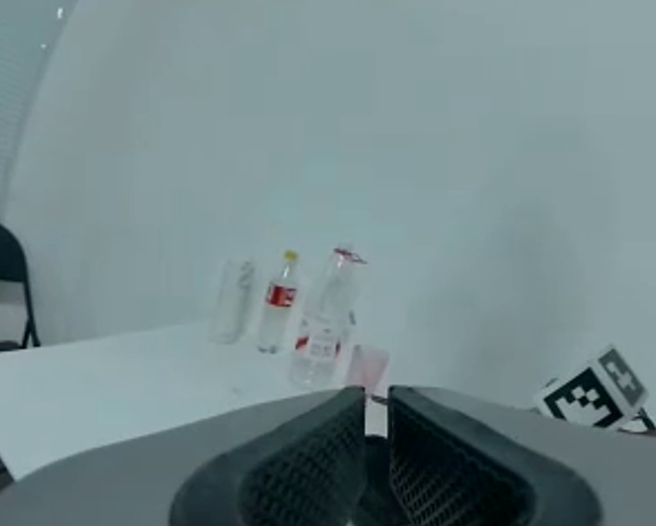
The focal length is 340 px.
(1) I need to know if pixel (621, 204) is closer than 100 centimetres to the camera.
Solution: Yes
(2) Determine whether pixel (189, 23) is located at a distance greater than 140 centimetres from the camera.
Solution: No
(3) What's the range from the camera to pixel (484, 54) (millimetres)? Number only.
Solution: 634
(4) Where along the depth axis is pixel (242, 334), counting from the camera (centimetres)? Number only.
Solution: 83.9
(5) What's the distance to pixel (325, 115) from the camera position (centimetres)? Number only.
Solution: 78.2
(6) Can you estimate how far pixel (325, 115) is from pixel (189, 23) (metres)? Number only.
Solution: 0.694
